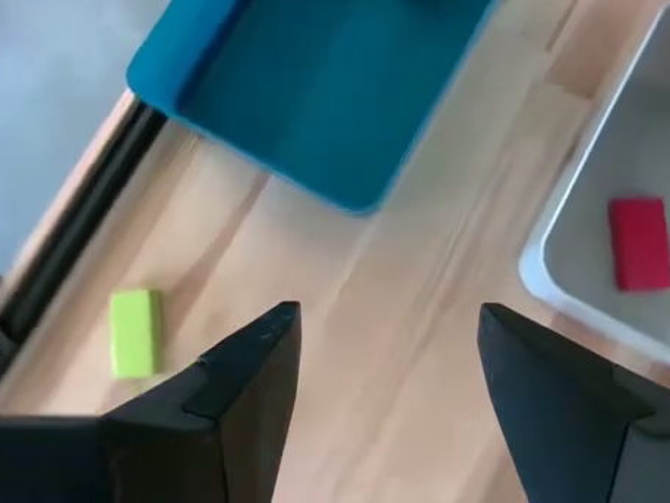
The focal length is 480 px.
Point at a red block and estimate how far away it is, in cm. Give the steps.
Pixel: (637, 212)
Edge pixels: (635, 198), (646, 290)
Size in the image = √((646 - 635)² + (290 - 198)²) = 93 px
Physical size ≈ 6.0 cm
Distance = focal length · physical size / size in the image = 480 · 6.0 / 93 = 31.0 cm
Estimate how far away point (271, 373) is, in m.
0.081
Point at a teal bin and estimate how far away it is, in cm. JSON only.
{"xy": [302, 65], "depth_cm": 36.0}
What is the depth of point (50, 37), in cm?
135.4
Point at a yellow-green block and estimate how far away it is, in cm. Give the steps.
Pixel: (136, 304)
Edge pixels: (135, 290), (135, 376)
Size in the image = 376 - 290 = 86 px
Physical size ≈ 5.9 cm
Distance = focal length · physical size / size in the image = 480 · 5.9 / 86 = 32.9 cm
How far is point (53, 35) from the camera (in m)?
1.354
